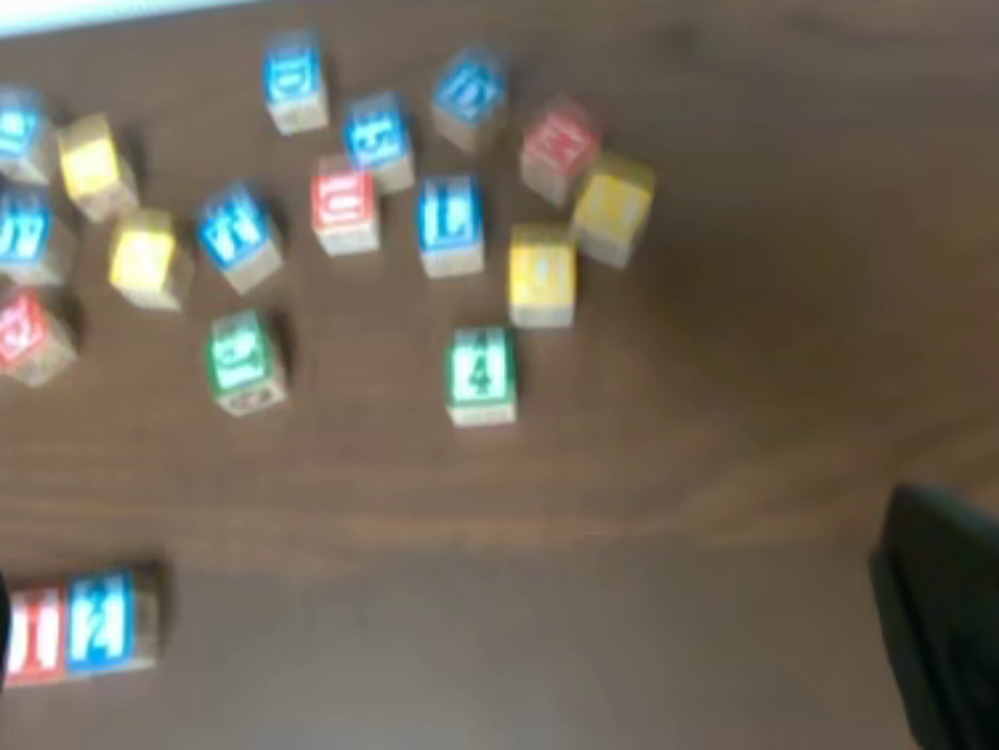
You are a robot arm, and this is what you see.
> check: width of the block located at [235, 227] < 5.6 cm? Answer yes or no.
yes
